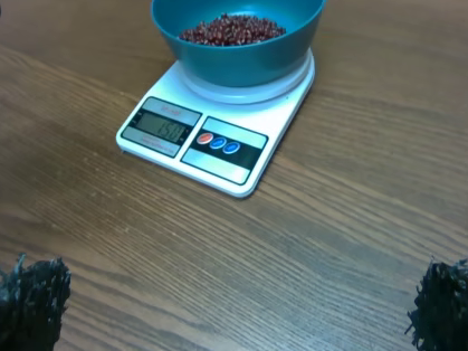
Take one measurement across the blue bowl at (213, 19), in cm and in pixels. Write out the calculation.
True span ≈ 15.5 cm
Endpoints: (153, 19), (318, 19)
Apparent span = 318 - 153 = 165 px
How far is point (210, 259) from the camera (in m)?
0.292
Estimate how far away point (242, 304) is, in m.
0.268
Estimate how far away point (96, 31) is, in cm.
51.0
